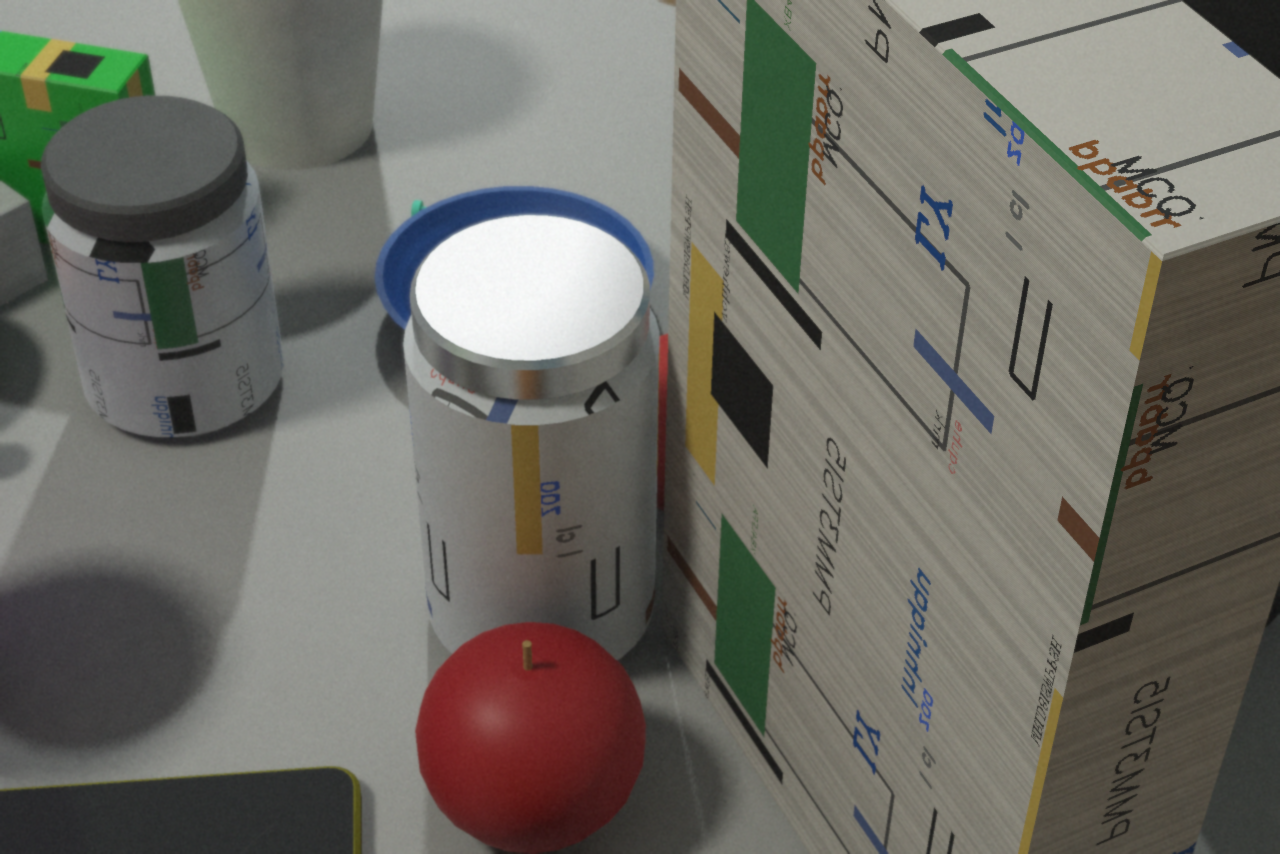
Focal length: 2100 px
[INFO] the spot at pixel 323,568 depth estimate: 714 mm
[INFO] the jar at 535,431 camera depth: 594 mm
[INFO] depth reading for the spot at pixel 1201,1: 544 mm
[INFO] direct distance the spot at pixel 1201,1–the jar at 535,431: 213 mm
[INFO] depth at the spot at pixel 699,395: 599 mm
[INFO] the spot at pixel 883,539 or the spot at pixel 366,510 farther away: The spot at pixel 366,510
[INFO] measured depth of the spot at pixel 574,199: 835 mm
